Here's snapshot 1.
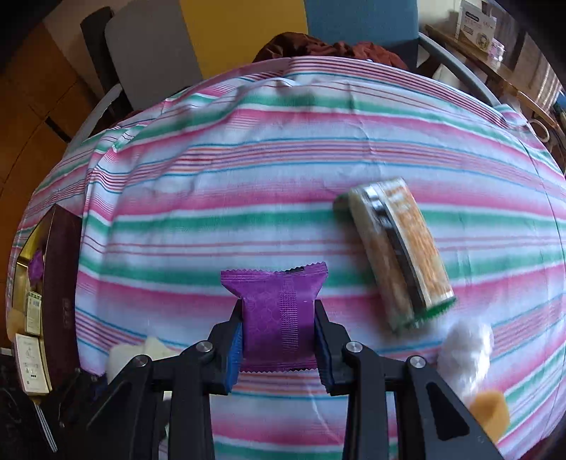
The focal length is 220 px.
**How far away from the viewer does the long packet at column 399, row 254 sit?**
0.121 m

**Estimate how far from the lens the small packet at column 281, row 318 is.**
0.094 m

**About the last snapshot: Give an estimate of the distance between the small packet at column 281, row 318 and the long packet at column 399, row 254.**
0.085 m

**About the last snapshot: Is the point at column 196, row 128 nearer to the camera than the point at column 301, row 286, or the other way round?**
the point at column 301, row 286

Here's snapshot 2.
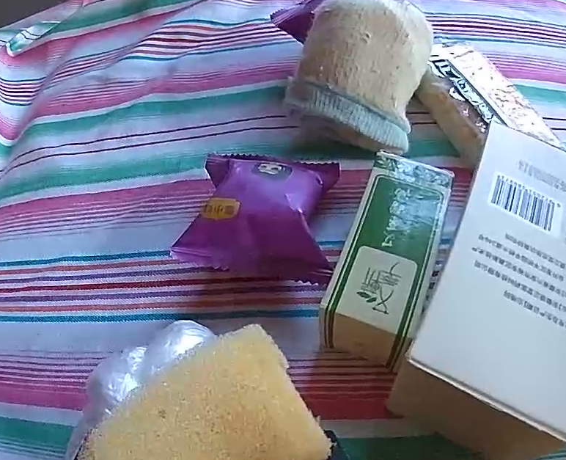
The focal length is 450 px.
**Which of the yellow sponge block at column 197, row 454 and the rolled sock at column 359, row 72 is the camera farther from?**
the rolled sock

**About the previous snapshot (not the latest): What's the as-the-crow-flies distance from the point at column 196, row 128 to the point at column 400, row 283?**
0.248 m

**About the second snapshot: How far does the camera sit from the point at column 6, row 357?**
0.168 m

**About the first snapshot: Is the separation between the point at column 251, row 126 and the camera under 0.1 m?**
no

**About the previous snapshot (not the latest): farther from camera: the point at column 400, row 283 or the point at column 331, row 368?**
the point at column 400, row 283

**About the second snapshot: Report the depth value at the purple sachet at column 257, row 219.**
0.158 m

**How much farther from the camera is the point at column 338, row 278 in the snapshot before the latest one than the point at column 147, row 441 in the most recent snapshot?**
0.049 m

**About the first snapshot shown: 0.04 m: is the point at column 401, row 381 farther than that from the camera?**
yes

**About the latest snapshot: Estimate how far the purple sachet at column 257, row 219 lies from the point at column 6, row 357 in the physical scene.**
0.128 m

